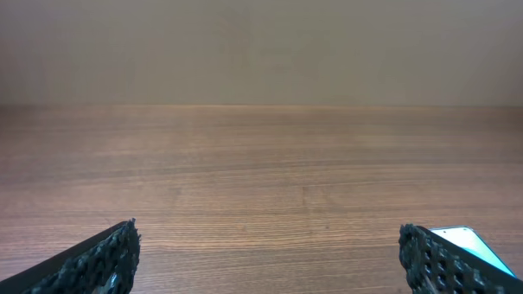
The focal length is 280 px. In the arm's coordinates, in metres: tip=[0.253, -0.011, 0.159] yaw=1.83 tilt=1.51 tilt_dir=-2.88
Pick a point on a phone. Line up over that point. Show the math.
Phone: pixel (460, 234)
Going straight down, the gripper lands: below the image
Offset right in the image ≈ 0.215 m
Offset up in the image ≈ 0.155 m
Image right, in the arm's axes = (cos(yaw), sin(yaw)) = (cos(1.83), sin(1.83)) = (-0.256, 0.967)
Image up, in the arm's axes = (-sin(yaw), cos(yaw)) = (-0.967, -0.256)
Move = offset right · image right + offset up · image up = 0.215 · (-0.256, 0.967) + 0.155 · (-0.967, -0.256) = (-0.205, 0.168) m
New position = tip + move = (0.253, -0.011) + (-0.205, 0.168) = (0.048, 0.157) m
Length of the move = √((-0.205)² + 0.168²) = 0.265 m
Lined up before the move (within 0.02 m)? 0.265 ≥ 0.02, so no
